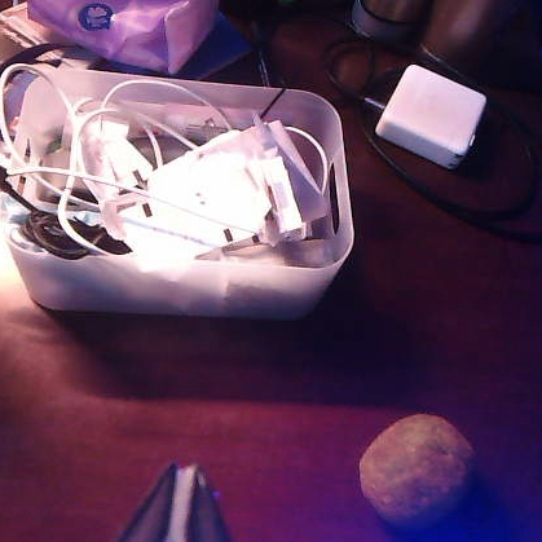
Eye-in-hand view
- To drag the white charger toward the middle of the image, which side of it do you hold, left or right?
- left
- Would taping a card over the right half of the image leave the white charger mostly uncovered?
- no
